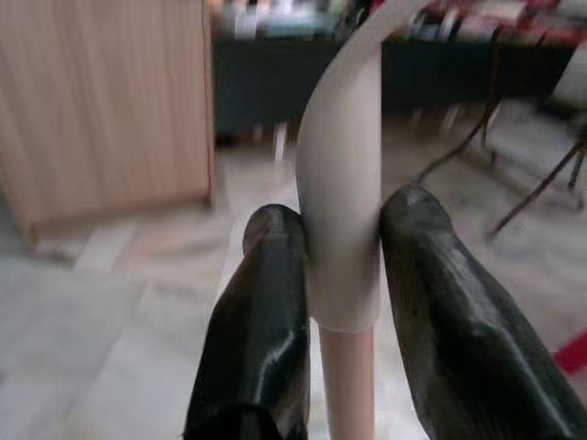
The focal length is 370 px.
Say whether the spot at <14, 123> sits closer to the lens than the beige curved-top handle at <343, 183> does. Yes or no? no
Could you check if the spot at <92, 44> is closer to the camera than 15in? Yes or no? no
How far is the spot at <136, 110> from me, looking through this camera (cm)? 97.1cm
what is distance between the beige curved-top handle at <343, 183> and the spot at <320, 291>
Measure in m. 0.031m
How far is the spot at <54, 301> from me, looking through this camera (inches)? 36.2in
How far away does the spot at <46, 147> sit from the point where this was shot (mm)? 919mm
